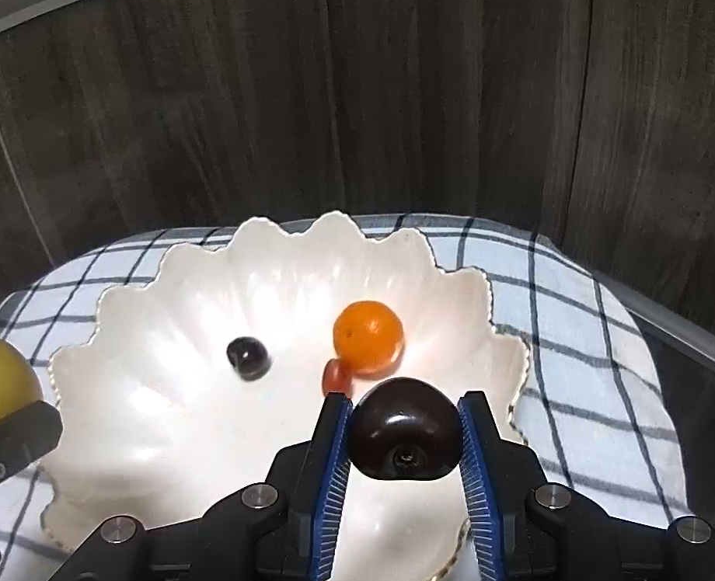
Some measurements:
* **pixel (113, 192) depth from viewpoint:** 52 centimetres
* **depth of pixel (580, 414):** 27 centimetres
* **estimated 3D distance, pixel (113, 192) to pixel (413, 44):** 39 centimetres
